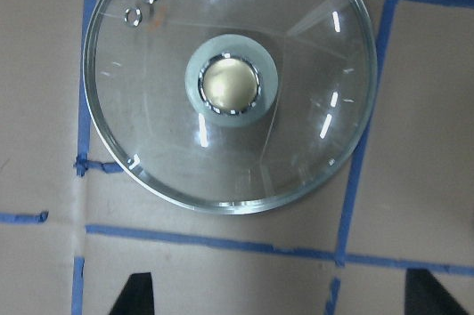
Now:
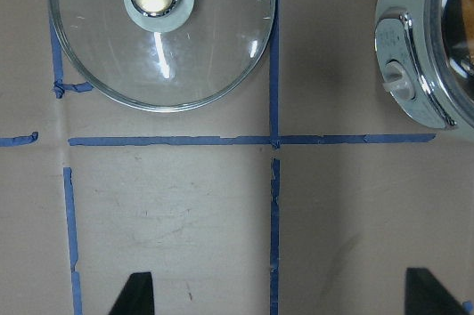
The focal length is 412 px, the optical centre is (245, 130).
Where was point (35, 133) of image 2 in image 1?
[44, 213]
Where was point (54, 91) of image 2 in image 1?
[75, 167]
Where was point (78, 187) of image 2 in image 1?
[91, 281]
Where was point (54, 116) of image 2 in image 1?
[72, 196]
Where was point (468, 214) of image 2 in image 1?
out of view
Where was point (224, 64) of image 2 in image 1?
[294, 162]
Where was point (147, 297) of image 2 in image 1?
on the gripper
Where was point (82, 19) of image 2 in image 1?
[123, 84]
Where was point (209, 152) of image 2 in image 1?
[257, 262]
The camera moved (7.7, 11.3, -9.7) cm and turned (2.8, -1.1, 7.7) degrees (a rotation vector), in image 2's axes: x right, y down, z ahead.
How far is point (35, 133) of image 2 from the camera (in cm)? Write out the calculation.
Same point in image 1: (44, 213)
Lens distortion: small
Corrected for the turn = (44, 213) rotated by (-2.8, 1.1, -7.7) degrees = (65, 259)
Disparity in y = 259 - 133 = 126 px
Pixels from centre = 259 - 130 = 129 px
Depth = (focal length * move down - pixels from centre * move ahead) / disparity = (412 * 11.3 - 129 * (-9.7)) / 126 = (4655.6 - (-1251.3)) / 126 = 5906.9 / 126 = 46.9 cm
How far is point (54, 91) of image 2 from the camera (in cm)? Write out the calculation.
Same point in image 1: (75, 167)
Lens distortion: small
Corrected for the turn = (75, 167) rotated by (-2.8, 1.1, -7.7) degrees = (91, 209)
Disparity in y = 209 - 91 = 118 px
Pixels from centre = 209 - 130 = 79 px
Depth = (focal length * move down - pixels from centre * move ahead) / disparity = (412 * 11.3 - 79 * (-9.7)) / 118 = (4655.6 - (-766.3)) / 118 = 5421.9 / 118 = 45.9 cm
